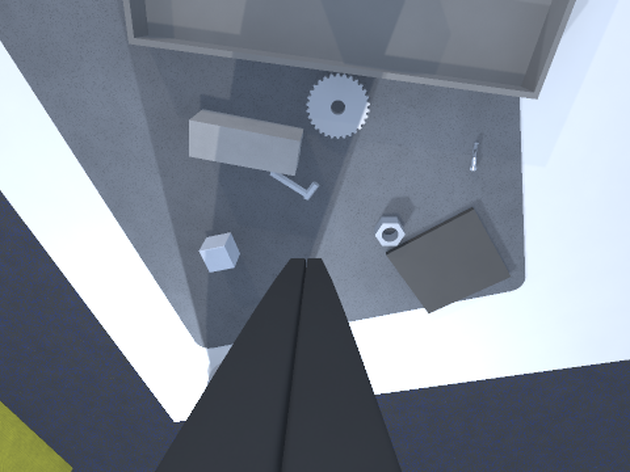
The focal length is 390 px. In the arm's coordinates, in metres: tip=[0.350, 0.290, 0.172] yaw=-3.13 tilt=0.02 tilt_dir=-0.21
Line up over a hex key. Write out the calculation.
Hex key: pixel (295, 186)
Spot straight below the gripper: (324, 133)
Gap right in the image ≈ -0.026 m
Gap up in the image ≈ -0.050 m
Image right, in the arm's axes = (cos(yaw), sin(yaw)) = (cos(-3.13), sin(-3.13)) = (-1.000, -0.012)
Image up, in the arm's axes = (-sin(yaw), cos(yaw)) = (0.012, -1.000)
Move = gap right × image right + gap up × image up = -0.026 × (-1.000, -0.012) + (-0.050) × (0.012, -1.000) = (0.025, 0.050) m
New position = tip + move = (0.350, 0.290) + (0.025, 0.050) = (0.375, 0.340) m
Length of the move = √(0.025² + 0.050²) = 0.056 m
Lined up before moving (within 0.02 m)? 0.056 ≥ 0.02, so no
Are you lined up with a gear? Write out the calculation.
Gear: pixel (343, 93)
Spot straight below the gripper: (324, 133)
Gap right in the image ≈ 0.015 m
Gap up in the image ≈ 0.036 m
Image right, in the arm's axes = (cos(yaw), sin(yaw)) = (cos(-3.13), sin(-3.13)) = (-1.000, -0.012)
Image up, in the arm's axes = (-sin(yaw), cos(yaw)) = (0.012, -1.000)
Move = gap right × image right + gap up × image up = 0.015 × (-1.000, -0.012) + 0.036 × (0.012, -1.000) = (-0.015, -0.036) m
New position = tip + move = (0.350, 0.290) + (-0.015, -0.036) = (0.335, 0.254) m
Length of the move = √((-0.015)² + (-0.036)²) = 0.039 m
Lined up (within 0.02 m)? 0.039 ≥ 0.02, so no
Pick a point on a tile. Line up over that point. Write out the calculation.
Tile: pixel (449, 261)
Spot straight below the gripper: (324, 133)
Gap right in the image ≈ 0.133 m
Gap up in the image ≈ -0.131 m
Image right, in the arm's axes = (cos(yaw), sin(yaw)) = (cos(-3.13), sin(-3.13)) = (-1.000, -0.012)
Image up, in the arm's axes = (-sin(yaw), cos(yaw)) = (0.012, -1.000)
Move = gap right × image right + gap up × image up = 0.133 × (-1.000, -0.012) + (-0.131) × (0.012, -1.000) = (-0.135, 0.129) m
New position = tip + move = (0.350, 0.290) + (-0.135, 0.129) = (0.215, 0.419) m
Length of the move = √((-0.135)² + 0.129²) = 0.187 m
Lined up before moving (within 0.02 m)? 0.187 ≥ 0.02, so no
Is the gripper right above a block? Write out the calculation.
Block: pixel (244, 142)
Spot straight below the gripper: (324, 133)
Gap right in the image ≈ -0.063 m
Gap up in the image ≈ 0.002 m
Image right, in the arm's axes = (cos(yaw), sin(yaw)) = (cos(-3.13), sin(-3.13)) = (-1.000, -0.012)
Image up, in the arm's axes = (-sin(yaw), cos(yaw)) = (0.012, -1.000)
Move = gap right × image right + gap up × image up = -0.063 × (-1.000, -0.012) + 0.002 × (0.012, -1.000) = (0.063, -0.001) m
New position = tip + move = (0.350, 0.290) + (0.063, -0.001) = (0.413, 0.289) m
Length of the move = √(0.063² + (-0.001)²) = 0.063 m
Lined up (within 0.02 m)? 0.063 ≥ 0.02, so no
